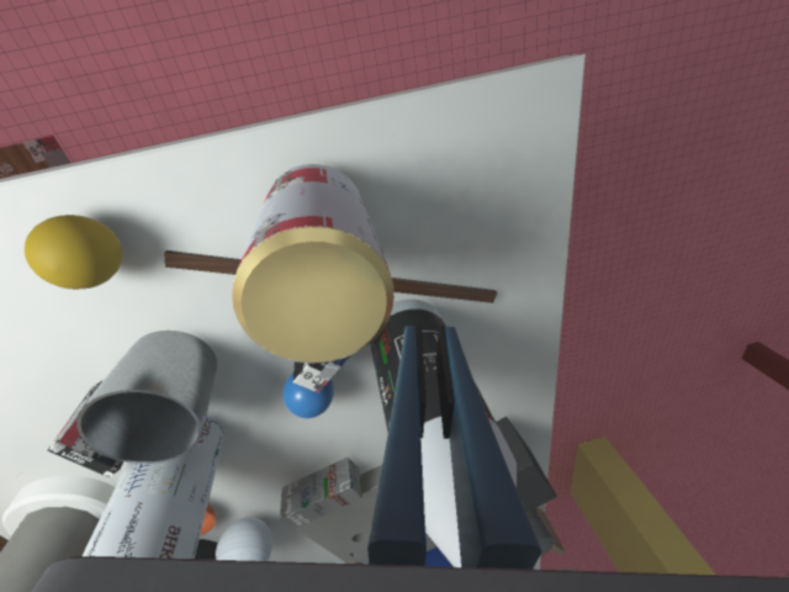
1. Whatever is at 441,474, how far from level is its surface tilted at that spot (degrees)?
64
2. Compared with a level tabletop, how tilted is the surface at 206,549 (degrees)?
90
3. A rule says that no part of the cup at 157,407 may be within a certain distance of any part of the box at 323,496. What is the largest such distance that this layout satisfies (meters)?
0.159
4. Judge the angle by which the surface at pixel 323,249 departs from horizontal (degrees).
0
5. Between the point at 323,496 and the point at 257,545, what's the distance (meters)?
0.091
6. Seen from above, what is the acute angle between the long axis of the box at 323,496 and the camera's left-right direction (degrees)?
25
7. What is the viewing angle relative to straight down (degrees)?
33
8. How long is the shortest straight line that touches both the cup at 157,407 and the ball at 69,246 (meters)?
0.053
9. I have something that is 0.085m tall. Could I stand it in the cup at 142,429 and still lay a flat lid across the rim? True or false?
false
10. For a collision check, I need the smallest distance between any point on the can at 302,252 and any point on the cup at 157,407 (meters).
0.101
